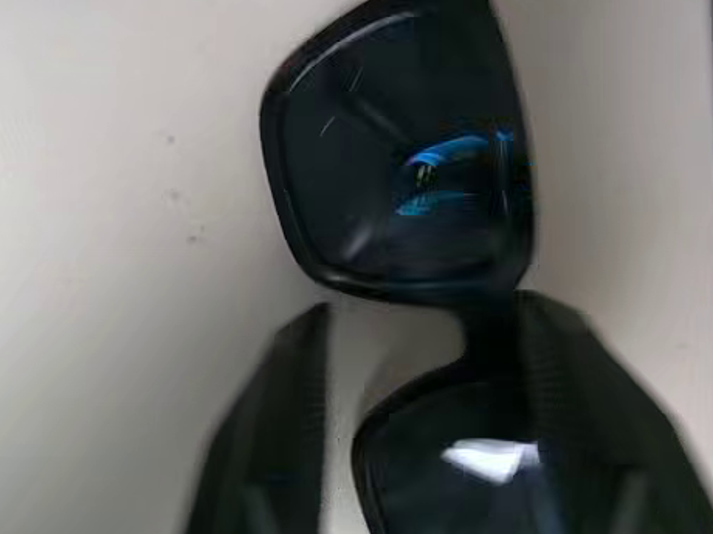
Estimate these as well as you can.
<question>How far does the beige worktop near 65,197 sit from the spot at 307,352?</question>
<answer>0.065 m</answer>
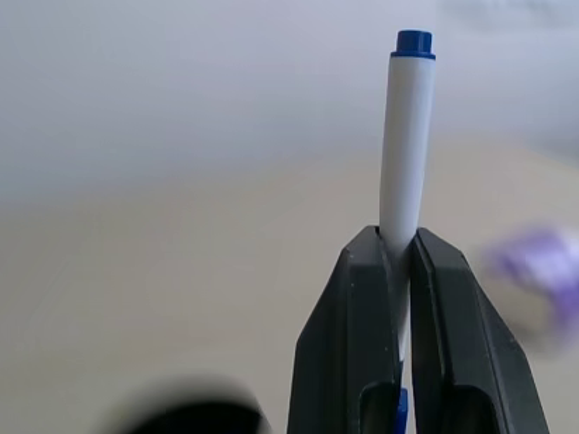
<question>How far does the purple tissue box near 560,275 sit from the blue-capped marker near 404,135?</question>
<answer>0.470 m</answer>
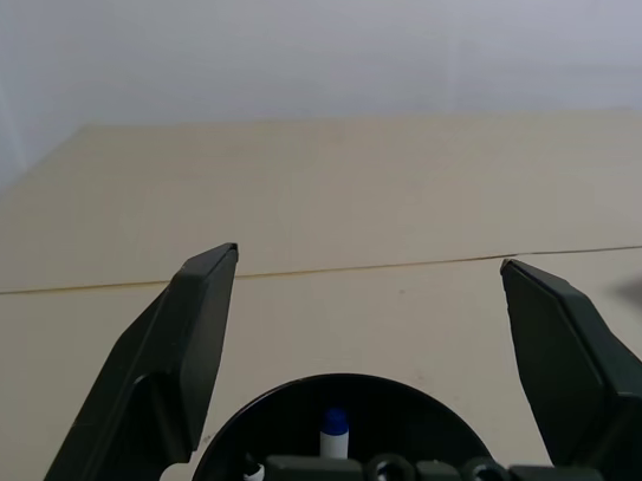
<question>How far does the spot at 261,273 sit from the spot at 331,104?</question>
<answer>0.531 m</answer>
